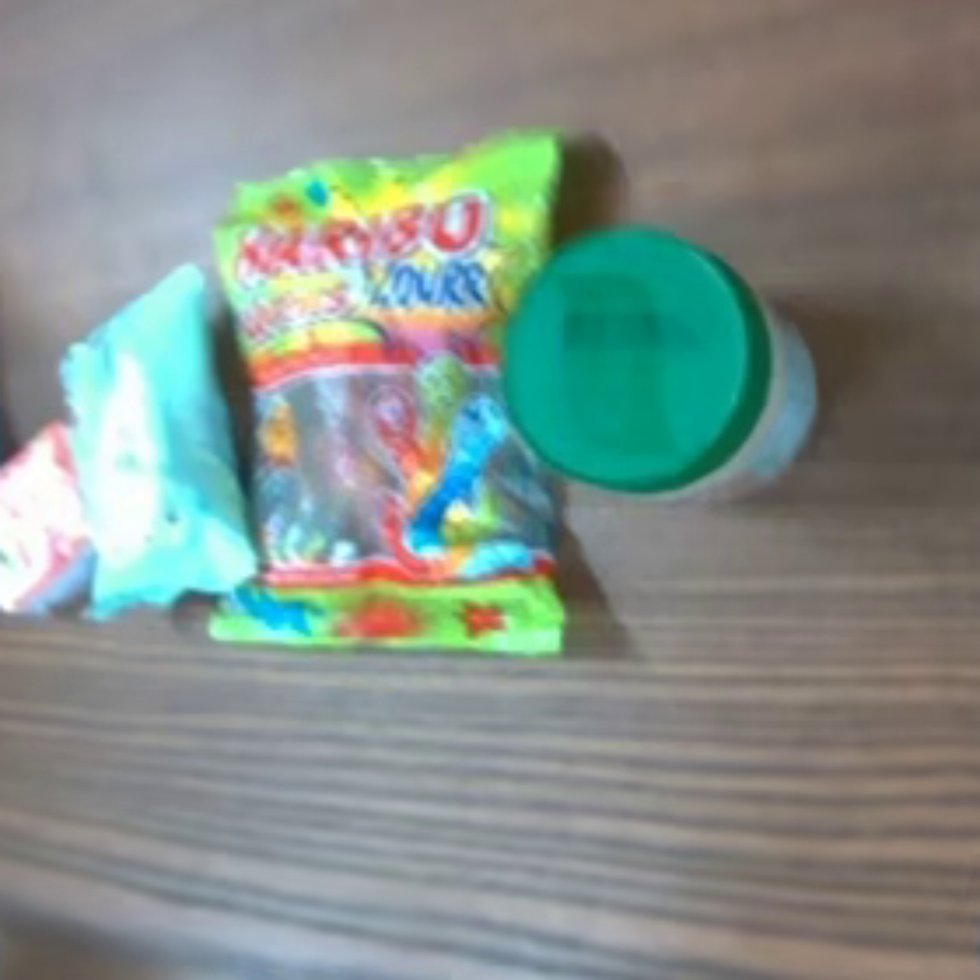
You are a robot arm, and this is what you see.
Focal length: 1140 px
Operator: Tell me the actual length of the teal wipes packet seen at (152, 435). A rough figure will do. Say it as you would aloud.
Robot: Four inches
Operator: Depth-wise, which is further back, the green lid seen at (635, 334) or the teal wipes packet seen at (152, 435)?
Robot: The teal wipes packet
